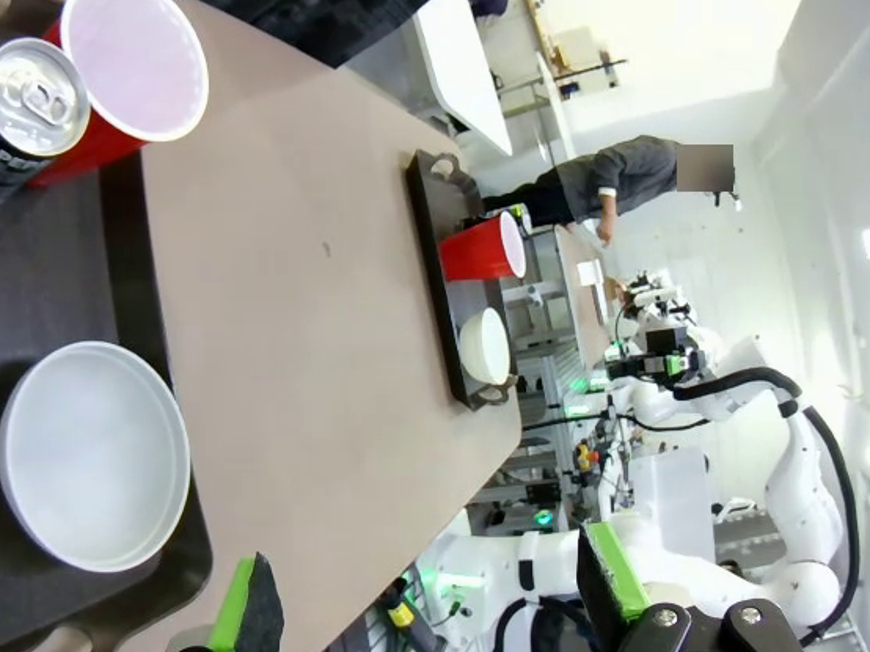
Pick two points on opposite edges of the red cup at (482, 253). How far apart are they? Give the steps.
Real size ≈ 8.1 cm
Edges: (480, 223), (484, 278)
Size in the image = √((484 − 480)² + (278 − 223)²) = 55 px
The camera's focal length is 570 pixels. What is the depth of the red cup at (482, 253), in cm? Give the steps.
Distance from the camera = focal length × real size / size in the image = 570 × 8.1 / 55 = 83.9 cm
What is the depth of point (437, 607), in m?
0.94
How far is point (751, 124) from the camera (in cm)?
344.4
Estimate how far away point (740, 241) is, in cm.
365.7
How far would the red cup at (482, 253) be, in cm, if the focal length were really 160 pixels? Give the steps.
Distance from the camera = focal length × real size / size in the image = 160 × 8.1 / 55 = 23.6 cm
